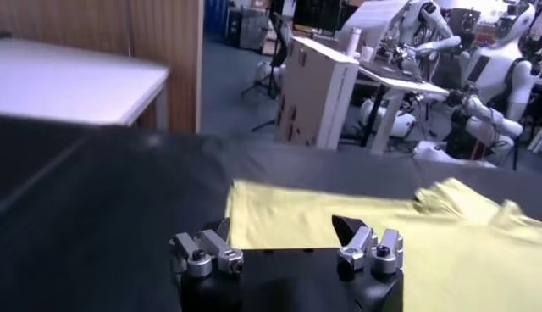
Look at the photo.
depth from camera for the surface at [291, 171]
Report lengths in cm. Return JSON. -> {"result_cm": 51.0}
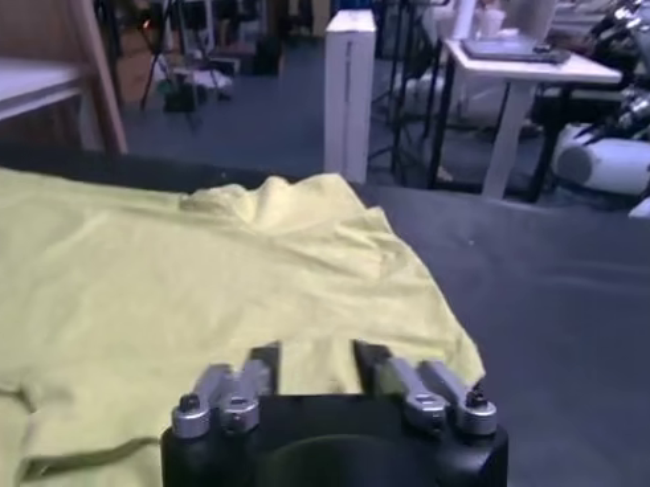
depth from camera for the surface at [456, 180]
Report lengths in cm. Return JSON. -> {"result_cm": 250.1}
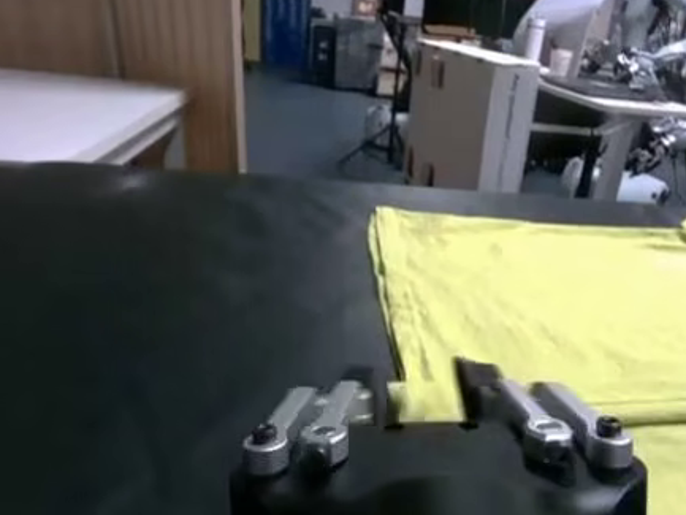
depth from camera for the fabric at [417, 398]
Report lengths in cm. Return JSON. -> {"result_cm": 25.3}
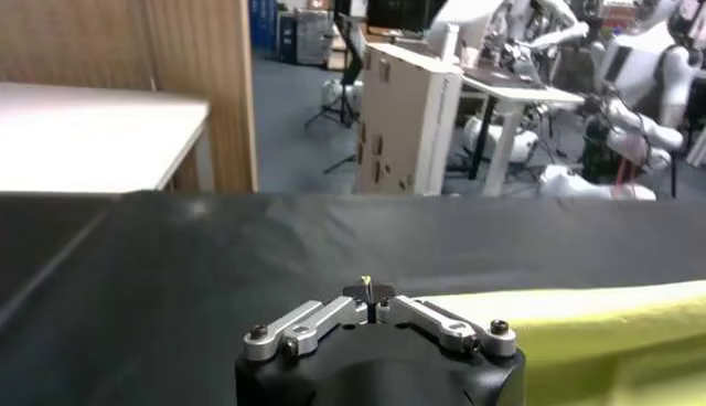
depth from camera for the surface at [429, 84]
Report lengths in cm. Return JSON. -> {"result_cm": 111.6}
